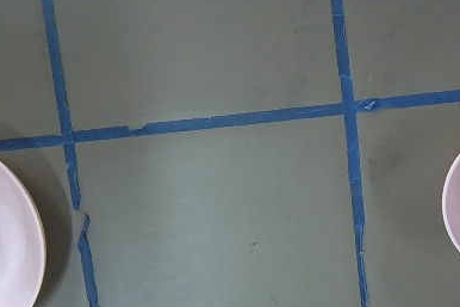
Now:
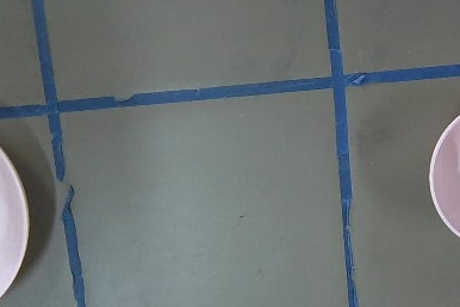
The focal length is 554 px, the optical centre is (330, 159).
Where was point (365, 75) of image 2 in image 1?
[376, 101]
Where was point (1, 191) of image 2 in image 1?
[19, 221]
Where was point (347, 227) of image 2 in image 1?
[360, 254]
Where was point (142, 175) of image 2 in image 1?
[156, 203]
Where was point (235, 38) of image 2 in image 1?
[246, 67]
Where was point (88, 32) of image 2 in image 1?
[102, 64]
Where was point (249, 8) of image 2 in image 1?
[259, 37]
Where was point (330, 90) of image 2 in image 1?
[341, 116]
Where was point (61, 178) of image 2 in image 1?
[76, 207]
